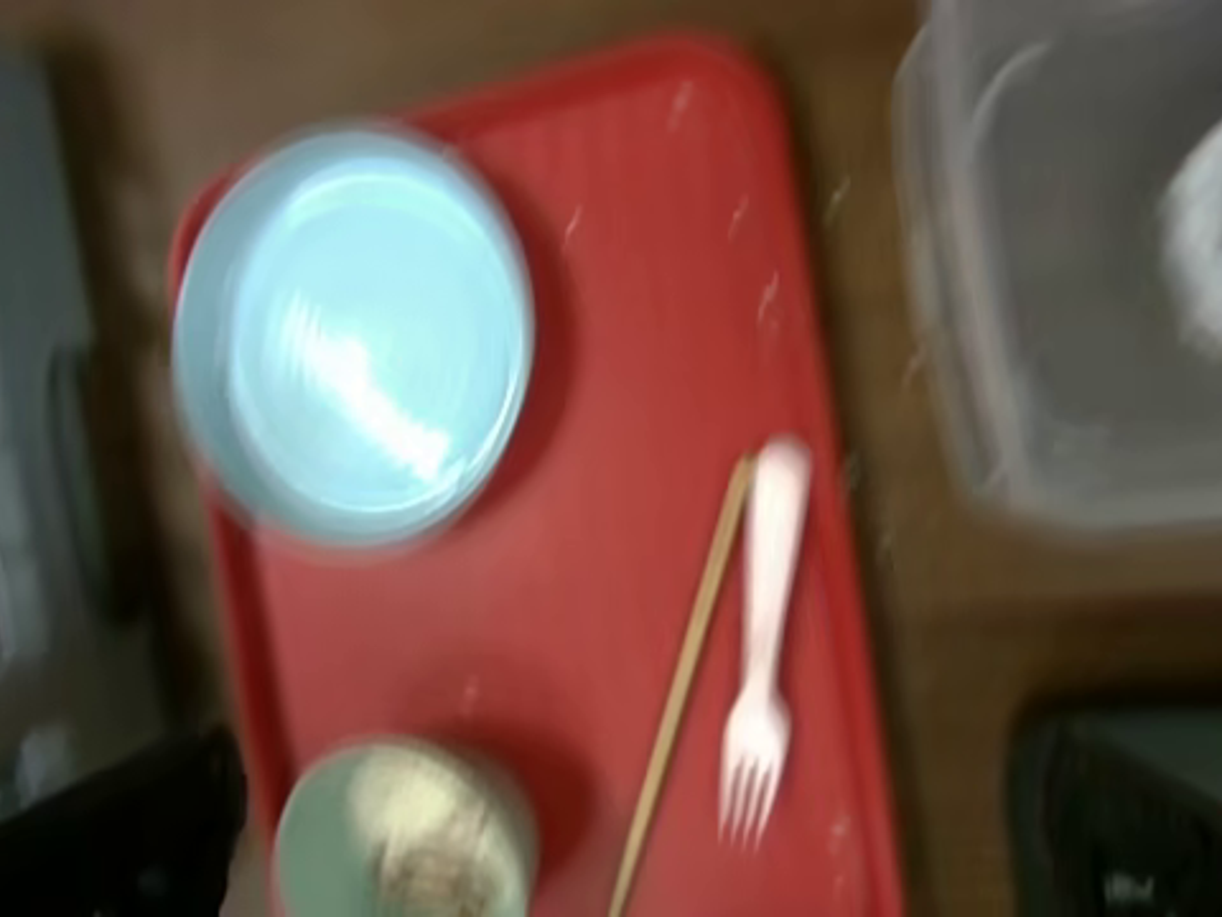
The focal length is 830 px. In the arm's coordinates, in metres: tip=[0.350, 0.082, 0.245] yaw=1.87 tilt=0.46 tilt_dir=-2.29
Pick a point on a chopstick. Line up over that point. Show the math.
Chopstick: at (729, 520)
Spot straight below the gripper: (794, 517)
Gap right in the image: about -0.027 m
Gap up in the image: about -0.002 m
Image right, in the arm's axes = (cos(yaw), sin(yaw)) = (cos(1.87), sin(1.87)) = (-0.295, 0.956)
Image up, in the arm's axes = (-sin(yaw), cos(yaw)) = (-0.956, -0.295)
Move = gap right * image right + gap up * image up = -0.027 * (-0.295, 0.956) + (-0.002) * (-0.956, -0.295) = (0.010, -0.025) m
Target = tip + move = (0.350, 0.082) + (0.010, -0.025) = (0.360, 0.057) m
Length of the move = sqrt(0.010^2 + (-0.025)^2) = 0.027 m
Lined up before the move (within 0.02 m)? 0.027 >= 0.02, so no
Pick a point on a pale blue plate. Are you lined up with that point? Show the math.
Pale blue plate: at (355, 309)
Spot straight below the gripper: (794, 517)
Gap right in the image: about -0.205 m
Gap up in the image: about 0.089 m
Image right, in the arm's axes = (cos(yaw), sin(yaw)) = (cos(1.87), sin(1.87)) = (-0.295, 0.956)
Image up, in the arm's axes = (-sin(yaw), cos(yaw)) = (-0.956, -0.295)
Move = gap right * image right + gap up * image up = -0.205 * (-0.295, 0.956) + 0.089 * (-0.956, -0.295) = (-0.025, -0.222) m
Target = tip + move = (0.350, 0.082) + (-0.025, -0.222) = (0.325, -0.140) m
Length of the move = sqrt((-0.025)^2 + (-0.222)^2) = 0.223 m
Lined up (within 0.02 m)? 0.223 >= 0.02, so no
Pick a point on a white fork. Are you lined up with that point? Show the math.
White fork: at (757, 724)
Spot straight below the gripper: (794, 517)
Gap right in the image: about -0.013 m
Gap up in the image: about -0.087 m
Image right, in the arm's axes = (cos(yaw), sin(yaw)) = (cos(1.87), sin(1.87)) = (-0.295, 0.956)
Image up, in the arm's axes = (-sin(yaw), cos(yaw)) = (-0.956, -0.295)
Move = gap right * image right + gap up * image up = -0.013 * (-0.295, 0.956) + (-0.087) * (-0.956, -0.295) = (0.087, 0.013) m
Target = tip + move = (0.350, 0.082) + (0.087, 0.013) = (0.437, 0.095) m
Length of the move = sqrt(0.087^2 + 0.013^2) = 0.088 m
Lined up (within 0.02 m)? 0.088 >= 0.02, so no
